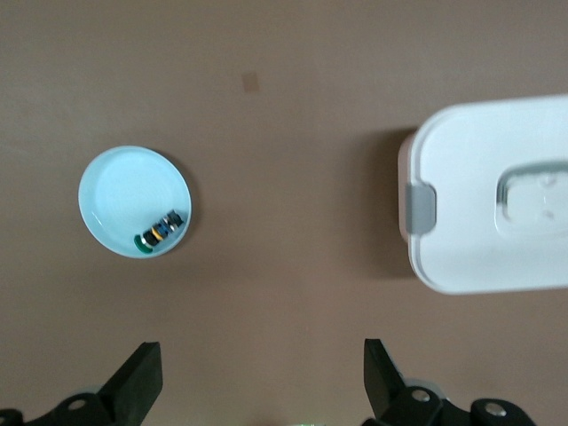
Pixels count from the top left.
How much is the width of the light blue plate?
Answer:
About 186 millimeters
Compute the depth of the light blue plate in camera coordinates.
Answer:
About 572 millimeters
